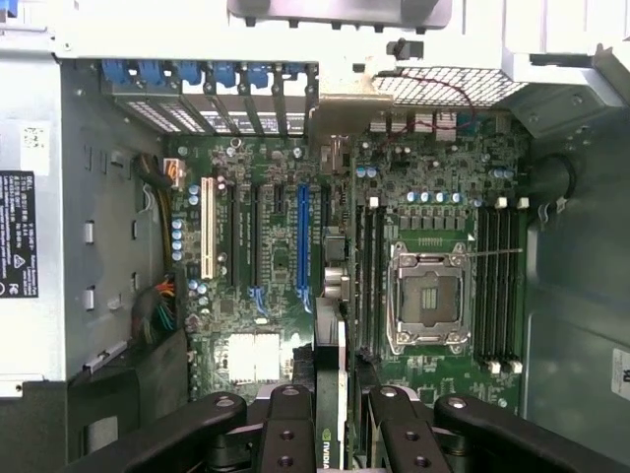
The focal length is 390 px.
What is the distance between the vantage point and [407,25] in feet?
1.177

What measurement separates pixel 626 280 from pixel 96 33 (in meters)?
0.332

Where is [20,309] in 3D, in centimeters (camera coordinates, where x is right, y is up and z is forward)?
(-15.0, -3.5, 19.5)

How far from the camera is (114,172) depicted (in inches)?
9.87

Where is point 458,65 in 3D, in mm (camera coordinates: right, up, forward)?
(73, 89, 196)

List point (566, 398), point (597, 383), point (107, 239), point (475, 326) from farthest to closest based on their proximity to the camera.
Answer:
point (475, 326)
point (566, 398)
point (597, 383)
point (107, 239)

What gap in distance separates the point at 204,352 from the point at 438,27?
1.210 ft

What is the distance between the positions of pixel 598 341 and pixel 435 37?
233 millimetres

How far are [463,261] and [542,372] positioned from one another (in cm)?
11.6

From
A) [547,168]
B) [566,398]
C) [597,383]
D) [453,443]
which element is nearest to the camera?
[453,443]

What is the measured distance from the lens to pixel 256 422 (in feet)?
0.324

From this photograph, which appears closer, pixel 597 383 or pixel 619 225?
pixel 619 225

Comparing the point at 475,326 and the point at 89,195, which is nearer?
the point at 89,195

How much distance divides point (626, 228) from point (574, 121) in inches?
3.02

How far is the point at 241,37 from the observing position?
0.190 meters

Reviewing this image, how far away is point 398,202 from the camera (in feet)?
1.139

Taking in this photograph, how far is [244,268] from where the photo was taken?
1.125 feet

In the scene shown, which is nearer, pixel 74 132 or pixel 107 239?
pixel 74 132

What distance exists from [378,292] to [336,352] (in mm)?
222

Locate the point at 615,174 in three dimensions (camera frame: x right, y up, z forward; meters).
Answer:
(0.198, 0.043, 0.251)

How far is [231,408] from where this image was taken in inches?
3.76

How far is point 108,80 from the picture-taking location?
0.742ft

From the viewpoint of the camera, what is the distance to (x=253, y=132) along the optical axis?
32.7cm
